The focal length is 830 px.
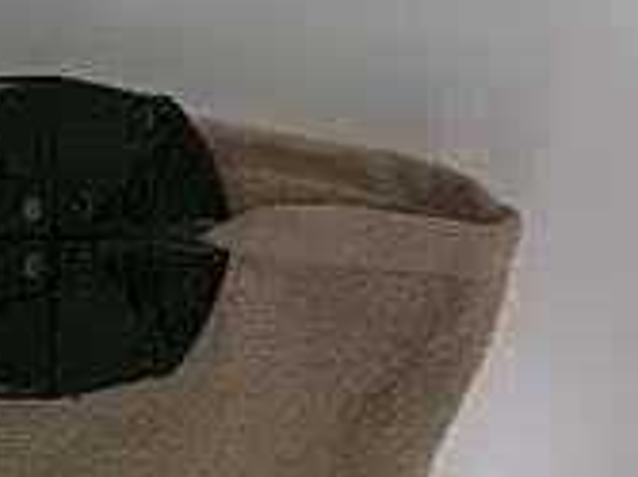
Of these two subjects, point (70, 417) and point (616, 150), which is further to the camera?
point (616, 150)

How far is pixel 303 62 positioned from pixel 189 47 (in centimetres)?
2.9

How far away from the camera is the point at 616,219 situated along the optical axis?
272mm

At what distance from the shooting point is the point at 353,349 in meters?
0.244

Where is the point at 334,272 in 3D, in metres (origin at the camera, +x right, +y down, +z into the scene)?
(0.005, 0.010, 0.236)

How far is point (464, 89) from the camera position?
0.787 feet

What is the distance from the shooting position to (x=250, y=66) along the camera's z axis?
0.223m

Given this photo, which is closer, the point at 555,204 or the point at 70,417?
the point at 70,417

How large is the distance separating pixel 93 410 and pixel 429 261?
97 millimetres

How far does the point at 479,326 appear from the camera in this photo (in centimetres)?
24.5

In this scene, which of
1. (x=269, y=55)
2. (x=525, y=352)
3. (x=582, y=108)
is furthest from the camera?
(x=525, y=352)

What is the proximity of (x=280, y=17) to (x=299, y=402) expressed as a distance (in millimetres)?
109

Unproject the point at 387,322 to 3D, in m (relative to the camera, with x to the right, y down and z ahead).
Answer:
(0.021, 0.024, 0.243)

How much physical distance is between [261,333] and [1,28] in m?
0.098

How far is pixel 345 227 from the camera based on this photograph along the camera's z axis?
0.229m

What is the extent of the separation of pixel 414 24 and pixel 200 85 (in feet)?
0.195

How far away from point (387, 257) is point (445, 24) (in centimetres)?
6.8

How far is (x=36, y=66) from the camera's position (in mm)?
213

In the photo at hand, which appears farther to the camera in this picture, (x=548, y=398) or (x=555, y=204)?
(x=548, y=398)

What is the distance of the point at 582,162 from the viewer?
259 mm

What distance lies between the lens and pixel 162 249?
0.601 feet

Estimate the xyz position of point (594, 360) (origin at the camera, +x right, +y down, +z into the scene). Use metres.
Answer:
(0.101, 0.046, 0.294)

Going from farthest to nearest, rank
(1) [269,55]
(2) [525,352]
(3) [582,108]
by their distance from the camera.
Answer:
(2) [525,352]
(3) [582,108]
(1) [269,55]
